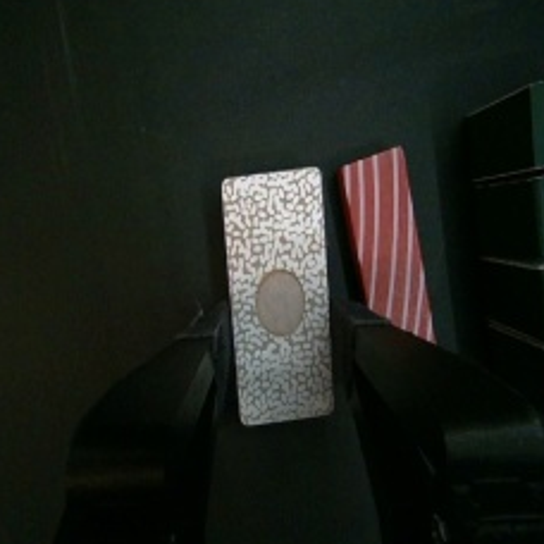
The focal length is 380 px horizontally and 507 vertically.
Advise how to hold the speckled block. Grip it by its two long sides.
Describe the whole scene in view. A dark gripper is positioned around a pale rectangular block with a speckled pattern and a plain oval on its face. A red piece with light stripes lies to its right on a dark surface. Part of a dark, stacked or shelf-like structure shows at the right edge.
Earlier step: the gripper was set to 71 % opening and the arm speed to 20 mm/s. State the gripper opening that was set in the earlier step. 71 %
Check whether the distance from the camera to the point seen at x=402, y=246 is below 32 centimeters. Yes
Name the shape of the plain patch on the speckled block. An oval
